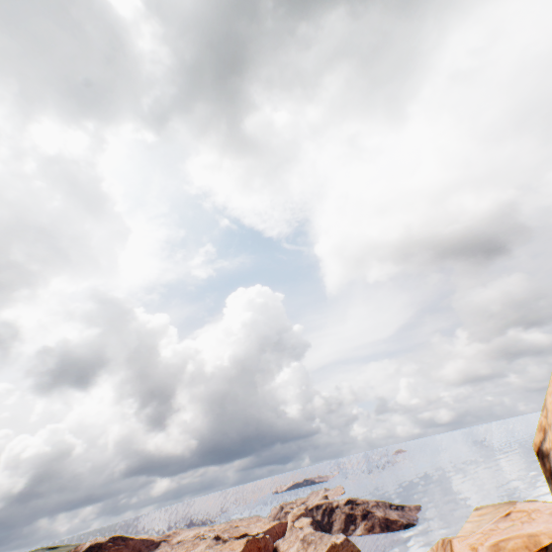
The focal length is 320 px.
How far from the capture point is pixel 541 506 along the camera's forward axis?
32.1ft

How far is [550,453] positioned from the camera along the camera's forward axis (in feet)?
17.7

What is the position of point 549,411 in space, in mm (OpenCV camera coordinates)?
(4466, 2196, 5577)

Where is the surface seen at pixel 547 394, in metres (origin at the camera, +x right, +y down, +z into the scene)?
(4.56, 1.97, 5.73)

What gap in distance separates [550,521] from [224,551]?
96.9 meters

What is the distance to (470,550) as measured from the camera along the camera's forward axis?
897 cm

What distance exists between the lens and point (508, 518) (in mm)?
9824

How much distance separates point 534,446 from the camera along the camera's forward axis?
615cm

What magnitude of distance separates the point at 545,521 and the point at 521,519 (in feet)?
2.67

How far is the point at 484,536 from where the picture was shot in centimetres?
937

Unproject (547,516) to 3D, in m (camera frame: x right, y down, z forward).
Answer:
(7.07, 6.29, 9.00)

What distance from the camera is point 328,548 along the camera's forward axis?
257 ft

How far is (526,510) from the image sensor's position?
9862 mm

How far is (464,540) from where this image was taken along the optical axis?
1021 cm
